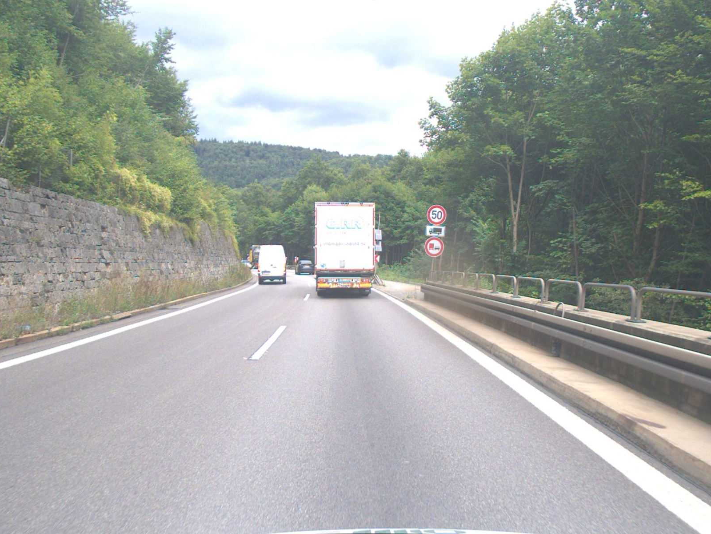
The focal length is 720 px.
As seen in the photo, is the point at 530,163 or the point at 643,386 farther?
the point at 530,163

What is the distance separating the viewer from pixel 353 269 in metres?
29.8

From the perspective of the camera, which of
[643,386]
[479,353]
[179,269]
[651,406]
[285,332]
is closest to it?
[651,406]

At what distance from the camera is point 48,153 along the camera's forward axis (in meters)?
18.4

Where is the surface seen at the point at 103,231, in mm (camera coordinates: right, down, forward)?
(-8008, -1085, 23000)

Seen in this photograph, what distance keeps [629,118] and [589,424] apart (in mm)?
18906

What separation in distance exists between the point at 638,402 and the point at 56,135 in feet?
63.1

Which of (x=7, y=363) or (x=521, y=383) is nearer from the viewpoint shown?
(x=521, y=383)

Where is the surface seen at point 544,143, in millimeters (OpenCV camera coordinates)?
(8771, -5444, 33014)

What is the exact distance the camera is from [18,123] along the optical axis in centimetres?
1798

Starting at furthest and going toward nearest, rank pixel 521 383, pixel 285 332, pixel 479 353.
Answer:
pixel 285 332, pixel 479 353, pixel 521 383

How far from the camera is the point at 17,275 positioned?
15.9 m

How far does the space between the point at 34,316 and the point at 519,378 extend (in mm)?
10633

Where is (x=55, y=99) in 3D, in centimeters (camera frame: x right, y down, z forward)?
(-843, -450, 2037)

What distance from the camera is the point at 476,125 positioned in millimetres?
33146

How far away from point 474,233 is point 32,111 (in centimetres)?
4878

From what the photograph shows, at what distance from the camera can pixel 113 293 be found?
19374 mm

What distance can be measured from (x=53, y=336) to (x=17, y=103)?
5.91 meters

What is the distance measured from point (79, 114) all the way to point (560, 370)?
20022 mm

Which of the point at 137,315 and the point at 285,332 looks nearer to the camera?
the point at 285,332

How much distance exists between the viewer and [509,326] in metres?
14.4

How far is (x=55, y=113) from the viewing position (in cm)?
2041

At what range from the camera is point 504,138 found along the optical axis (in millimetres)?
29614
